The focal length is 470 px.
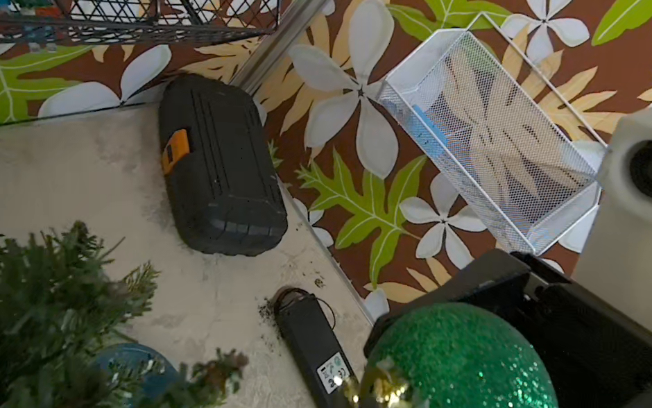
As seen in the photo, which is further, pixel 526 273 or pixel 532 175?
pixel 532 175

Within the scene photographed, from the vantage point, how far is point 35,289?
0.12 metres

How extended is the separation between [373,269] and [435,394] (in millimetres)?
704

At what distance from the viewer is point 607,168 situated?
0.16 m

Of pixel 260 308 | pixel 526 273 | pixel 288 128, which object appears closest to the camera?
pixel 526 273

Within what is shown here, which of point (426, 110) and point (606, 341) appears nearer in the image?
point (606, 341)

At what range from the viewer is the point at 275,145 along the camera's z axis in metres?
0.86

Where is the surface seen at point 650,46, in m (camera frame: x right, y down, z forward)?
(0.388, -0.177, 0.520)

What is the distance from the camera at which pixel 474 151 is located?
66.5 centimetres

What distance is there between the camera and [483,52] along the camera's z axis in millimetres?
618

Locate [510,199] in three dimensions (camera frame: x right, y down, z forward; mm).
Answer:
(264, -8, 650)

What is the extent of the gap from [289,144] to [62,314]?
0.73 m

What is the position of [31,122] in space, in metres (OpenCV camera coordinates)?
(-0.338, -0.091, 0.554)

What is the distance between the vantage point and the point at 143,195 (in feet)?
1.96

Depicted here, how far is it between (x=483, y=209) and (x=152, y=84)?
1.577 feet

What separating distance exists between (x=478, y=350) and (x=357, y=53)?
65.4 centimetres

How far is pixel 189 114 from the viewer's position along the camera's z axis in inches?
24.67

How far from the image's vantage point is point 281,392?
0.59 m

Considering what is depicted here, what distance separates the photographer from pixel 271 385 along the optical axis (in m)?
0.58

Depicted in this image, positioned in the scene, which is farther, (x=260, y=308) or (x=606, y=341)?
(x=260, y=308)

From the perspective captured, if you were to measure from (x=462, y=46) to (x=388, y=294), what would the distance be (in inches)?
16.03

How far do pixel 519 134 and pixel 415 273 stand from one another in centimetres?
27.5

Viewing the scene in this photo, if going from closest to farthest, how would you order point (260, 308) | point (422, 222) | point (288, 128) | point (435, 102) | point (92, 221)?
point (92, 221) < point (260, 308) < point (435, 102) < point (422, 222) < point (288, 128)
